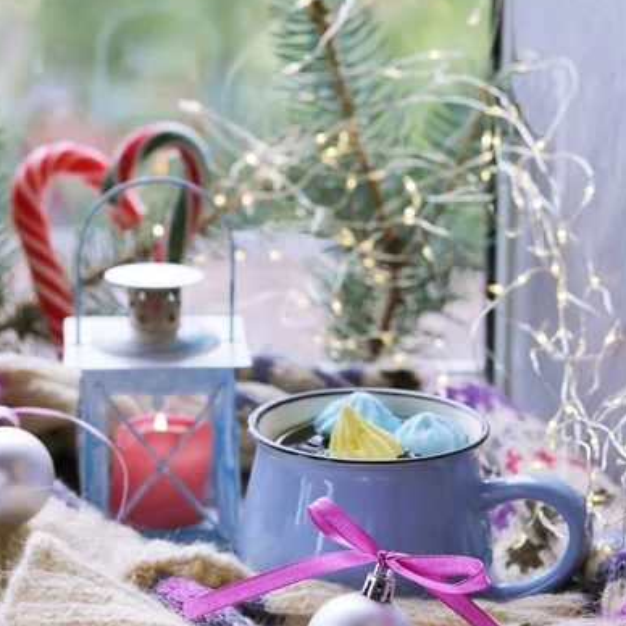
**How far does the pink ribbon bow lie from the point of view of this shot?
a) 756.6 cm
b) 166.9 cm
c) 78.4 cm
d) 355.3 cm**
c

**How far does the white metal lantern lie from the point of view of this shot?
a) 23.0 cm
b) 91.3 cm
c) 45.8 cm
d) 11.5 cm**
b

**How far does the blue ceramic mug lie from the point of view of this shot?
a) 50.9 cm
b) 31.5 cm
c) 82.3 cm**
c

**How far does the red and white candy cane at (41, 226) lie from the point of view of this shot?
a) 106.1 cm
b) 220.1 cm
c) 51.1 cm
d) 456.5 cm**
a

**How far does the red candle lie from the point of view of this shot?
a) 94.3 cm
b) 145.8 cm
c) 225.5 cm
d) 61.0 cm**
a

